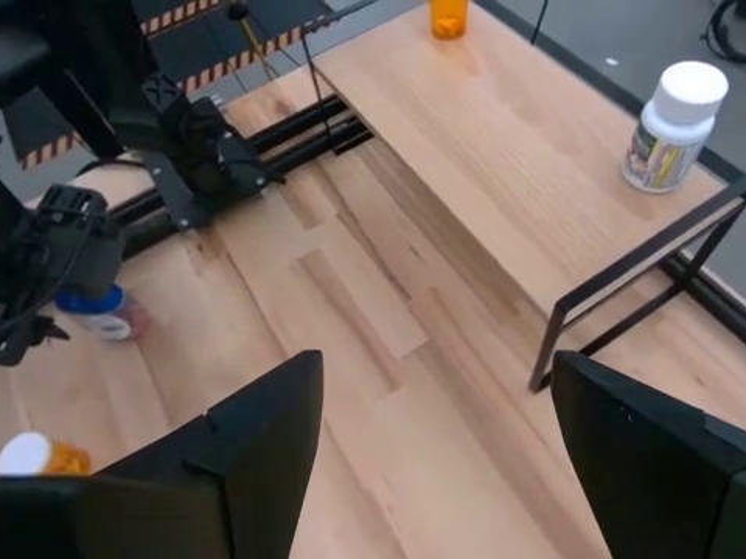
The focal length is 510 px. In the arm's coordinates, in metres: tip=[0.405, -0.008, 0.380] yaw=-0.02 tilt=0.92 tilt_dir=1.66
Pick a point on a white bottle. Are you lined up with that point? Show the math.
White bottle: at (681, 109)
Spot straight below the gripper: (469, 539)
Error right in the image ≈ 0.168 m
Error up in the image ≈ 0.247 m
Image right, in the arm's axes = (cos(yaw), sin(yaw)) = (cos(-0.02), sin(-0.02)) = (1.000, -0.020)
Image up, in the arm's axes = (-sin(yaw), cos(yaw)) = (0.020, 1.000)
Move = error right × image right + error up × image up = 0.168 × (1.000, -0.020) + 0.247 × (0.020, 1.000) = (0.173, 0.244) m
New position = tip + move = (0.405, -0.008) + (0.173, 0.244) = (0.578, 0.236) m
Distance to move = √(0.173² + 0.244²) = 0.299 m
Lined up (within 0.02 m)? 0.299 ≥ 0.02, so no
